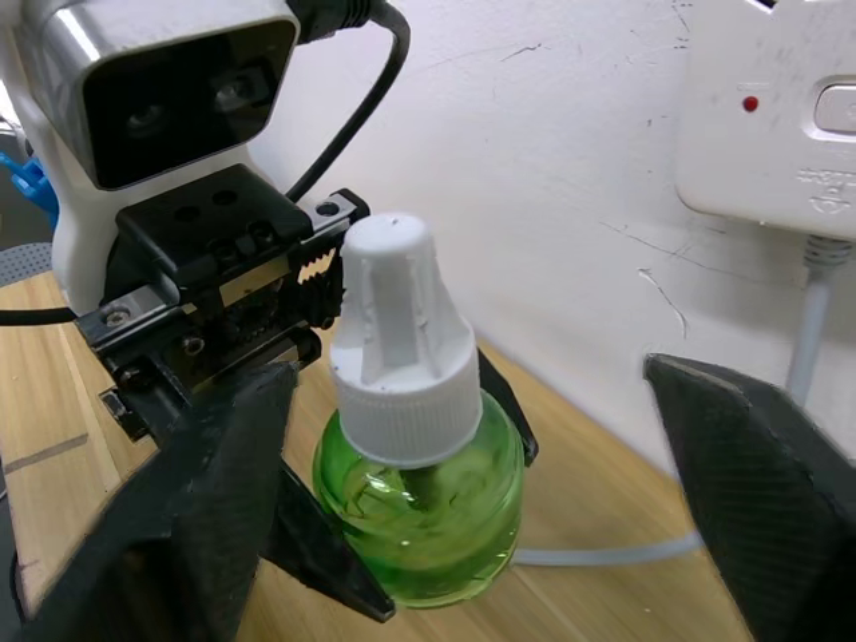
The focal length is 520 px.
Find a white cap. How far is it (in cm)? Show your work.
Pixel: (403, 355)
Opposite edges: (385, 215), (419, 467)
Span in the image = √((419 - 385)² + (467 - 215)²) = 254 px
Actual span ≈ 4.5 cm
Depth = focal length · actual span / span in the image = 520 · 4.5 / 254 = 9.2 cm
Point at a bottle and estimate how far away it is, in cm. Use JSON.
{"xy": [417, 471], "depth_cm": 9.5}
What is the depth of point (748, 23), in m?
0.14
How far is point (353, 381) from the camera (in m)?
0.09
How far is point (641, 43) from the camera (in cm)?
20.4
